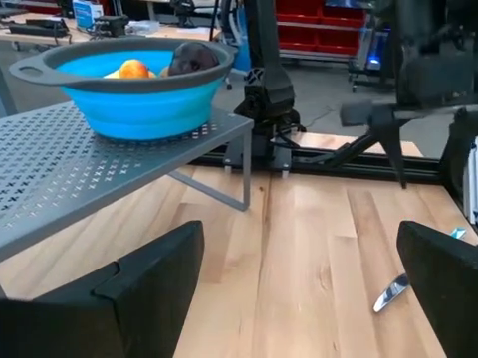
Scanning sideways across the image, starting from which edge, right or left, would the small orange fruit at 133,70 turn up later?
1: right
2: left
1: right
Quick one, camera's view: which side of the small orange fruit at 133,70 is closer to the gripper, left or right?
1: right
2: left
1: right
